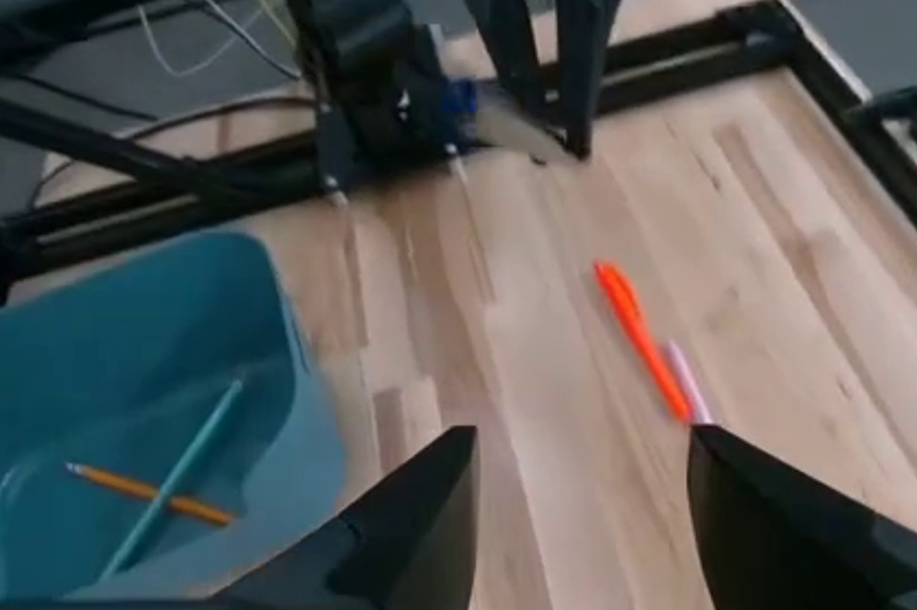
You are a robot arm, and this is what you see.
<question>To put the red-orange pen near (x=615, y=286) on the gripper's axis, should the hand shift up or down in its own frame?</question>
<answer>Down.</answer>
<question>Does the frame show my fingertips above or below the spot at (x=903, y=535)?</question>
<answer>Above.</answer>
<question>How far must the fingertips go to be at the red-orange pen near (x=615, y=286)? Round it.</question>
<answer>16 inches.</answer>
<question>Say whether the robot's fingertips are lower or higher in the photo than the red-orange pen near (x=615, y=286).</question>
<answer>Lower.</answer>
